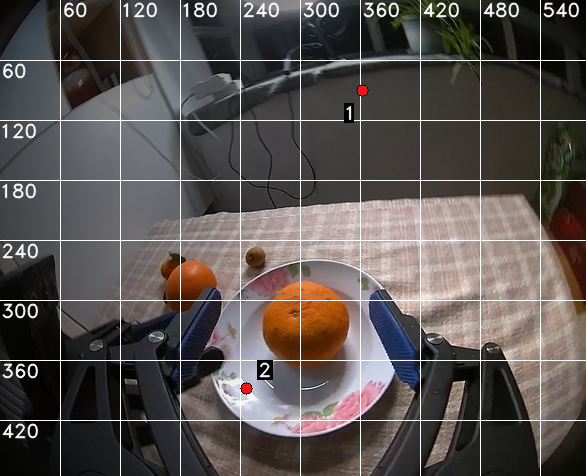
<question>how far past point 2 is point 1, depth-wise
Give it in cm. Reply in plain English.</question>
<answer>Behind point 2, at a greater camera distance, sits point 1, by 26.1 cm.</answer>
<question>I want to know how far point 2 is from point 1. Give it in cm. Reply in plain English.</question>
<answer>The estimated distance from point 1 to point 2 is 58.5 cm.</answer>
